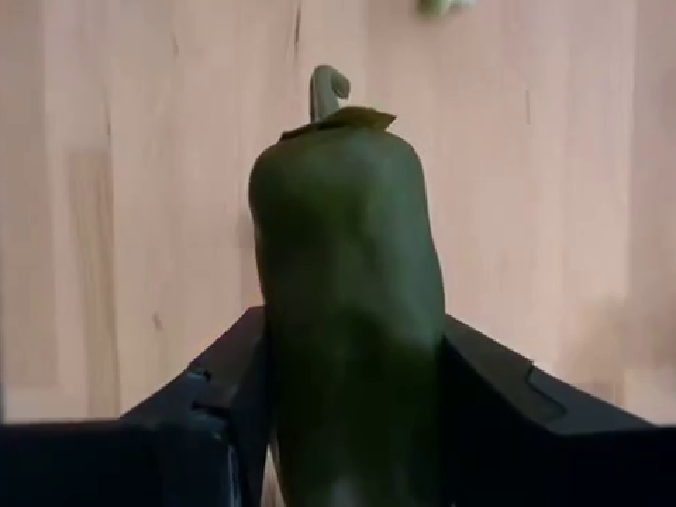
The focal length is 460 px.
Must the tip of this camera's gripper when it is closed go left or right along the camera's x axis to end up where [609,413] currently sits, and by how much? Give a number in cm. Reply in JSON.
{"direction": "right", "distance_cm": 3.6}

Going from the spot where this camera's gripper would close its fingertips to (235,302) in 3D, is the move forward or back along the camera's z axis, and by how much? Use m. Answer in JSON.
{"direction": "forward", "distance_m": 0.226}

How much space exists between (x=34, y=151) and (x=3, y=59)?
70 mm

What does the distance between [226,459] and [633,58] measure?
0.399m

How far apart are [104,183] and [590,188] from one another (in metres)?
0.356

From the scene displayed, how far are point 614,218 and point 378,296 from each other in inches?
12.96

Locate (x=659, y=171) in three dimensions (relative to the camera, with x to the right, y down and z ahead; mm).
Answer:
(232, -60, 349)

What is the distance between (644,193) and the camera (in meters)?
0.349

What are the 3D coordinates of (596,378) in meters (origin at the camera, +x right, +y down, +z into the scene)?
(0.191, 0.093, 0.355)

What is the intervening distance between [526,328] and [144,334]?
28.5 centimetres

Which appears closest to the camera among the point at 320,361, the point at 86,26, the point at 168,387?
the point at 168,387

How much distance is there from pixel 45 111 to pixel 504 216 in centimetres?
34.6

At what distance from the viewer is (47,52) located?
0.315 metres

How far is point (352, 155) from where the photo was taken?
86 mm

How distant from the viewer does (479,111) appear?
0.339 metres

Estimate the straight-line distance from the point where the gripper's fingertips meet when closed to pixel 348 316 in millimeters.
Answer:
26

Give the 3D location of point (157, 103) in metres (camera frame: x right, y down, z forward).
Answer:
(-0.133, -0.110, 0.323)

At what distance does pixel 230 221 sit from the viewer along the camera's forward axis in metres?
0.332

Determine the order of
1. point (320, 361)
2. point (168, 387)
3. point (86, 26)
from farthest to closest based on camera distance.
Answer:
point (86, 26) > point (320, 361) > point (168, 387)

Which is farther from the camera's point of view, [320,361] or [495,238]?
[495,238]

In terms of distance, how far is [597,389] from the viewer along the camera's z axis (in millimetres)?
356

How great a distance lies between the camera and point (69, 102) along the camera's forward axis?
31.9cm

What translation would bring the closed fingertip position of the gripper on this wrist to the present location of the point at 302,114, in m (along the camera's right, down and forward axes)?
(-0.028, -0.119, 0.221)

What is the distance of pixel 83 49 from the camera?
1.040ft

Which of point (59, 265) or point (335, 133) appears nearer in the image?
point (335, 133)

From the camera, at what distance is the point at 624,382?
1.170 ft

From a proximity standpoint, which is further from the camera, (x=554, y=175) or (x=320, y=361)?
(x=554, y=175)
